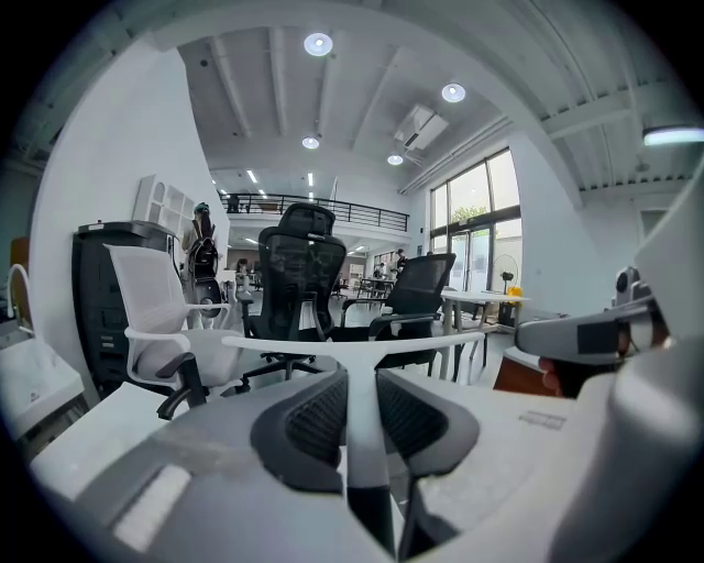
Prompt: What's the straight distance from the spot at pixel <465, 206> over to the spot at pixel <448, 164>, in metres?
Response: 1.36

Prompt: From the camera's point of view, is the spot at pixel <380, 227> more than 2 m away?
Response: Yes

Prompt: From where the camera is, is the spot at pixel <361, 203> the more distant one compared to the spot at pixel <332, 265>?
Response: Yes

